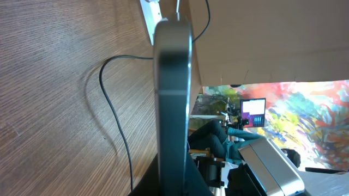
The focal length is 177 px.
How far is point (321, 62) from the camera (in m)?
0.739
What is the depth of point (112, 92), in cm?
32.1
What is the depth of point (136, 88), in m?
0.393
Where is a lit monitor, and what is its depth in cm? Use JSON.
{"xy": [252, 111], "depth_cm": 234.5}
